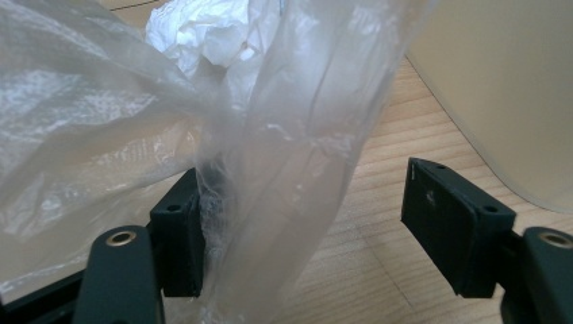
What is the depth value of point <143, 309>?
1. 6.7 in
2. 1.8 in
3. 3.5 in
2
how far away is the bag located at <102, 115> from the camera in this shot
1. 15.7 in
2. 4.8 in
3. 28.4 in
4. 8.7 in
2
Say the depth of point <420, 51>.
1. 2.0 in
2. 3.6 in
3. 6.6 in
3
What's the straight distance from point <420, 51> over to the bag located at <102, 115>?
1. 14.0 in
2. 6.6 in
2
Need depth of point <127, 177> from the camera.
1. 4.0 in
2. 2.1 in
1
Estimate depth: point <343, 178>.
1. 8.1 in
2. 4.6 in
2
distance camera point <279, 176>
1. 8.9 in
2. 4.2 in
2
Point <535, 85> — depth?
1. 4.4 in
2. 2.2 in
1
